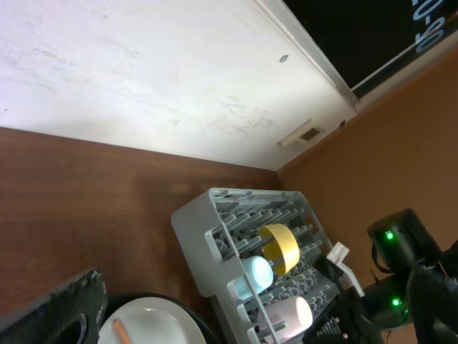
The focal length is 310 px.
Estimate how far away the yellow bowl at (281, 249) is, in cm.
65.6
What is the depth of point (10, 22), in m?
0.33
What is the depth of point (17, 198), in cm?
39.8
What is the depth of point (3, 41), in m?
0.34
